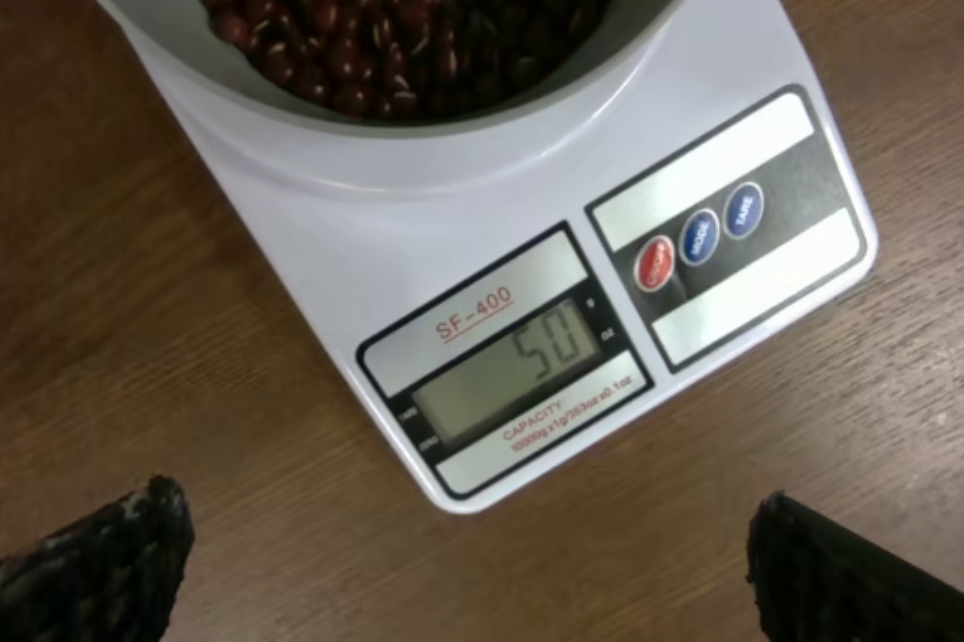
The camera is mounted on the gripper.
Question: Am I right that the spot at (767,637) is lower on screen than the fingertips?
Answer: Yes.

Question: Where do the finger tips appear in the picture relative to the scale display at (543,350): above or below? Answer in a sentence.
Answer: The finger tips appear below the scale display at (543,350) in the picture.

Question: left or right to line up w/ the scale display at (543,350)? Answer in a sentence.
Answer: It's right for the scale display at (543,350).

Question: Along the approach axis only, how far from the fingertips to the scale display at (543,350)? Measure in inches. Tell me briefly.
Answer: 3.0 inches.

